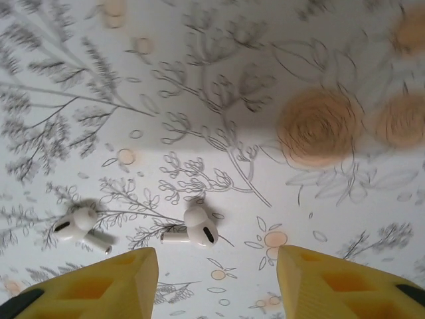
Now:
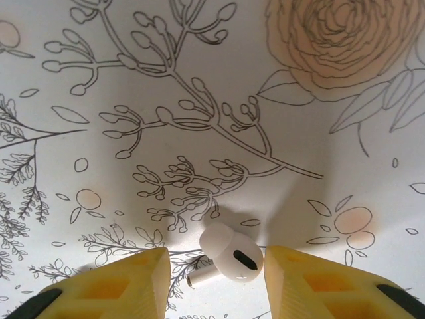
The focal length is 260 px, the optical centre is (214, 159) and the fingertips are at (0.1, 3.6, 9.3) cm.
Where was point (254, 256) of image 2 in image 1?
[214, 234]
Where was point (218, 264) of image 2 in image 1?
[189, 231]
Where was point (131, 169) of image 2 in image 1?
[165, 151]
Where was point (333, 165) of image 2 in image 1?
[279, 202]
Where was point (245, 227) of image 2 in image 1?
[213, 217]
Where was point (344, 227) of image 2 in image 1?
[269, 242]
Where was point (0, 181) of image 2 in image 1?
[74, 118]
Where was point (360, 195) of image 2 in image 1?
[285, 226]
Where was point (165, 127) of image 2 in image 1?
[201, 138]
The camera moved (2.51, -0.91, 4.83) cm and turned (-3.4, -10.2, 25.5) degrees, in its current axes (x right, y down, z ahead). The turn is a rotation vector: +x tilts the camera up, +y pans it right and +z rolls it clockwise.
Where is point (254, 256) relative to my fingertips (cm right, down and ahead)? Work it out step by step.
In image 1: (214, 234)
Lens distortion: small
Corrected for the turn = (214, 234) rotated by (3.4, 10.2, -25.5) degrees = (289, 202)
Parallax in y = 202 - 256 = -54 px
Pixels from centre = 202 - 159 = 43 px
Depth = (focal length * move down - pixels from centre * move ahead) / parallax = (260 * (-0.91) - 43 * 4.83) / (-54) = (-236.6 - 207.69) / (-54) = -444.29 / (-54) = 8.2 cm
Right of the camera = (x - centre x) * depth / focal length = (254 - 214) * 8.2 / 260 = 1.3 cm
Down from the camera = (y - centre y) * depth / focal length = (256 - 159) * 8.2 / 260 = 3.1 cm
From the fingertips = (right, down, depth) - fingertips = (1.3, 3.1, 8.2) - (0.1, 3.6, 9.3) = (1.2, -0.5, -1.1) cm
Would the fingertips close on that exact spot? yes
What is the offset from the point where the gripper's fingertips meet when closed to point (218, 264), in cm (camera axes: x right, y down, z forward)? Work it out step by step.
In image 1: (189, 231)
Lens distortion: small
Corrected for the turn = (189, 231) rotated by (3.4, 10.2, -25.5) degrees = (264, 209)
Parallax in y = 209 - 264 = -55 px
Pixels from centre = 209 - 159 = 50 px
Depth = (focal length * move down - pixels from centre * move ahead) / parallax = (260 * (-0.91) - 50 * 4.83) / (-55) = (-236.6 - 241.5) / (-55) = -478.1 / (-55) = 8.7 cm
Right of the camera = (x - centre x) * depth / focal length = (218 - 214) * 8.7 / 260 = 0.1 cm
Down from the camera = (y - centre y) * depth / focal length = (264 - 159) * 8.7 / 260 = 3.5 cm
From the fingertips = (right, down, depth) - fingertips = (0.1, 3.5, 8.7) - (0.1, 3.6, 9.3) = (0.0, -0.1, -0.6) cm
Would the fingertips close on that exact spot? yes
